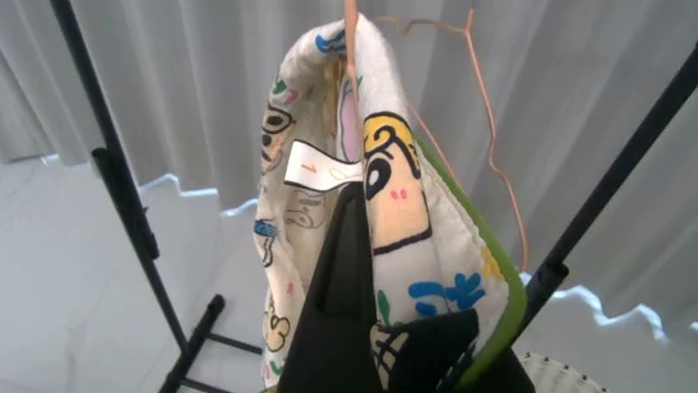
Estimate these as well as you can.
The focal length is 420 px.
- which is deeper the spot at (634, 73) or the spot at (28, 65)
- the spot at (28, 65)
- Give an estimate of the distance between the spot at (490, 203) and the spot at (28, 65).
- approximately 1553 millimeters
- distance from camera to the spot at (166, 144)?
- approximately 1494 millimeters
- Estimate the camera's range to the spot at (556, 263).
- approximately 582 millimeters
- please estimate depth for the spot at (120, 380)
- approximately 1096 millimeters
